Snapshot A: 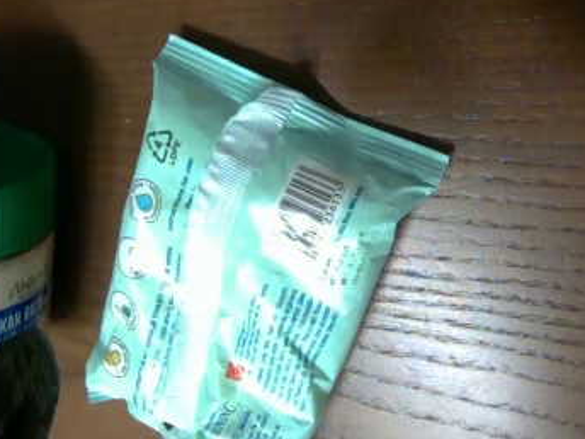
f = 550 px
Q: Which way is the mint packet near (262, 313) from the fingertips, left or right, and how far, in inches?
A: 0.7 inches to the left.
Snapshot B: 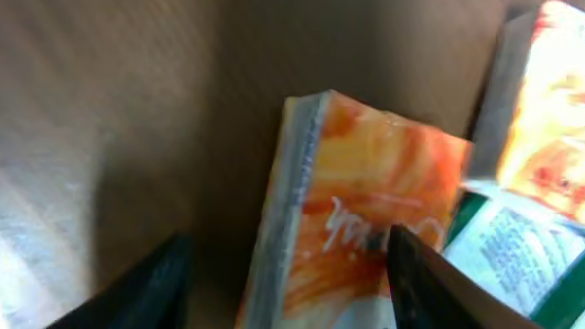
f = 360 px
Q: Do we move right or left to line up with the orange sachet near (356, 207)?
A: Right.
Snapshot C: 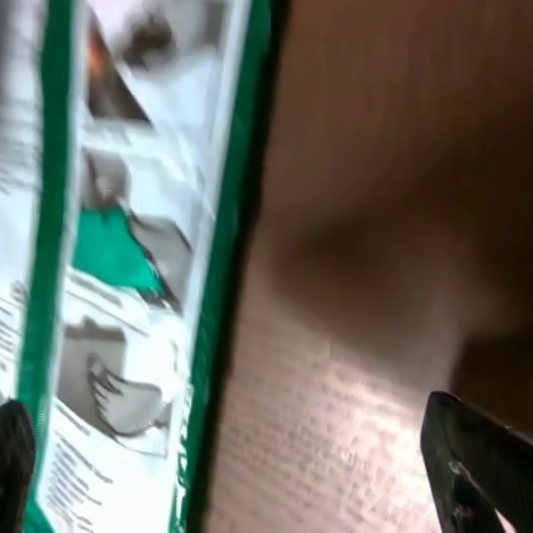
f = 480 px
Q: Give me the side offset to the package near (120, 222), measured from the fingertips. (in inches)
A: 1.1 inches to the left.
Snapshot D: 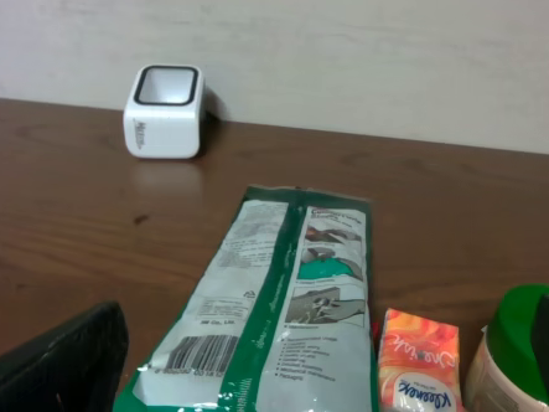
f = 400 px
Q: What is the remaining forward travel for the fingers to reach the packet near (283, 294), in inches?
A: 6.1 inches.
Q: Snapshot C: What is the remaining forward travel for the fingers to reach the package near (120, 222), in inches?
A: 2.4 inches.
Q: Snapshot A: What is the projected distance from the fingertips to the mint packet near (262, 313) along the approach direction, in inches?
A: 1.9 inches.
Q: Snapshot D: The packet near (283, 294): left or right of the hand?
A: Left.
